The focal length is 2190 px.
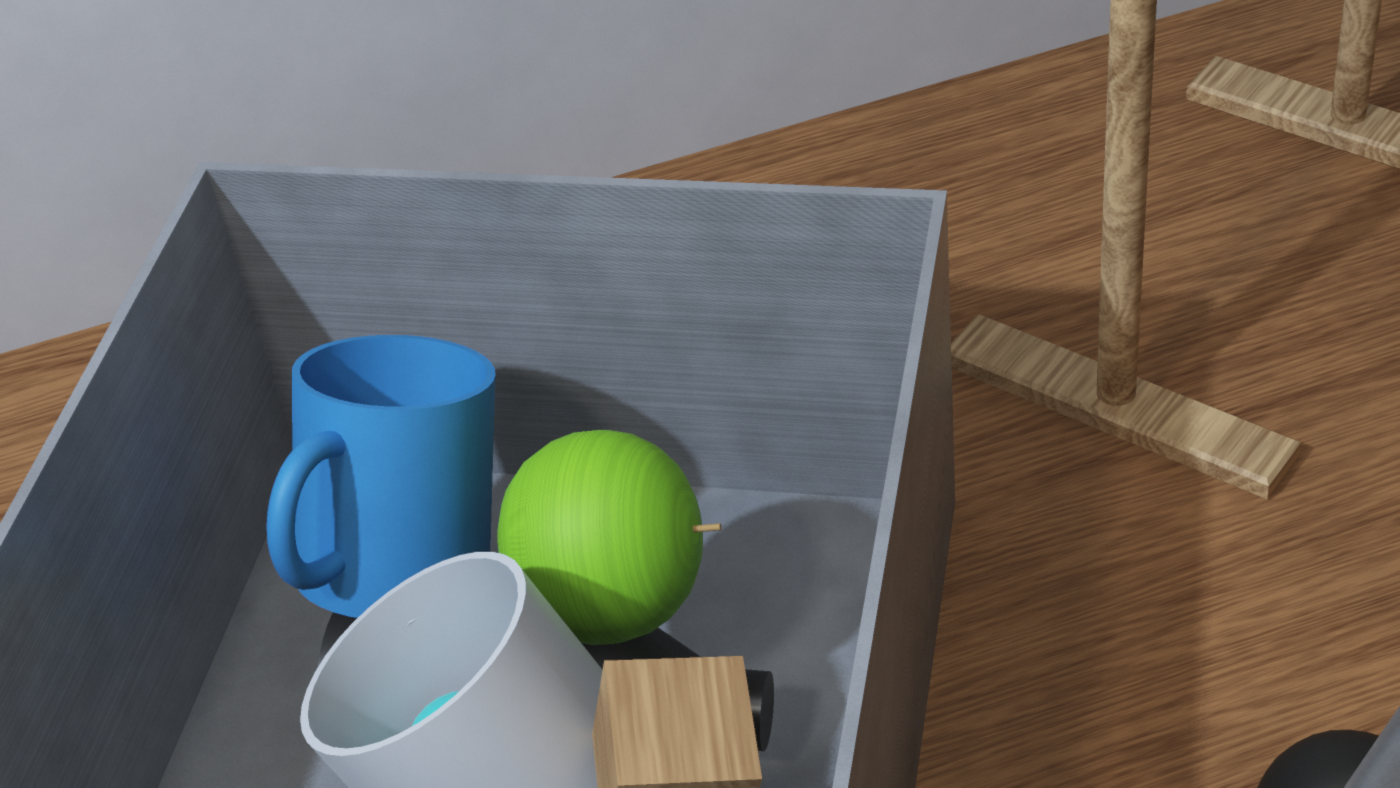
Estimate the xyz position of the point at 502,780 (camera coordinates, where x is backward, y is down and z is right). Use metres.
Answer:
(-0.697, 0.123, -0.063)

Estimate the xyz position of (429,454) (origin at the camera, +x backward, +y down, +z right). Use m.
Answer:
(-0.806, 0.022, -0.099)

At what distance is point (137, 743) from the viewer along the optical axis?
846mm

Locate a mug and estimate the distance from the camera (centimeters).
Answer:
(433,658), 77.2 centimeters

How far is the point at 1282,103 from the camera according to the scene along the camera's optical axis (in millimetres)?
1094

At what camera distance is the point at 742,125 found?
1.131 meters

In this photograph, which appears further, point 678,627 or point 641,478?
point 678,627

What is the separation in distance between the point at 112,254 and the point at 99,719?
312 millimetres

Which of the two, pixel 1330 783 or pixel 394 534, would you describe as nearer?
pixel 1330 783

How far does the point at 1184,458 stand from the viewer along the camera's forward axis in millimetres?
935

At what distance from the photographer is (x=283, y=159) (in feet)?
3.454

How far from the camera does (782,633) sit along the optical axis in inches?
35.08

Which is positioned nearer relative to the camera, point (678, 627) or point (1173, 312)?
point (678, 627)

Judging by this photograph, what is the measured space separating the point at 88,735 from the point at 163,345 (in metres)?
0.151

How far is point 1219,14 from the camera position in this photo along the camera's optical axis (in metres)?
1.174

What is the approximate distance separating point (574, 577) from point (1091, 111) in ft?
1.574

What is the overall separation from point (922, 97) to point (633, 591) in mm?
459

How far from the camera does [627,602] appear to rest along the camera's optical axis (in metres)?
0.774
